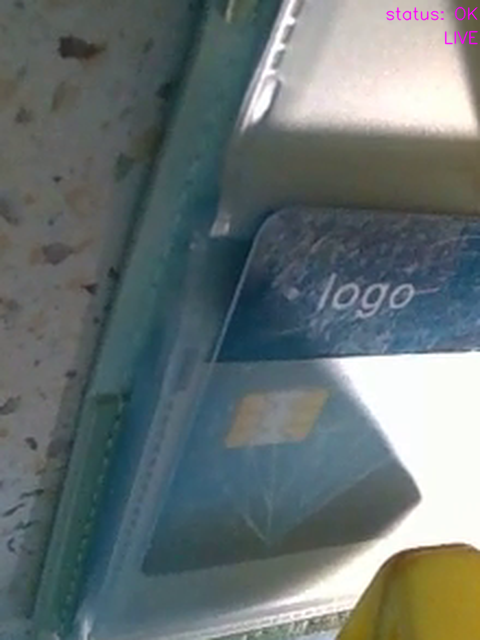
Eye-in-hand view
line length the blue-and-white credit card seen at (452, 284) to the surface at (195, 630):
6.5 centimetres
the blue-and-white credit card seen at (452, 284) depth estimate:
9.1 centimetres
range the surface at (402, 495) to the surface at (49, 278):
6.2 centimetres
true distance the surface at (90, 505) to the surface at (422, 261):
5.0 centimetres
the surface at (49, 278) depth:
8.3 centimetres
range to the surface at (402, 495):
12.0 centimetres
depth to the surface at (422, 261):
8.7 centimetres
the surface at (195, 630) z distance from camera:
12.3 centimetres
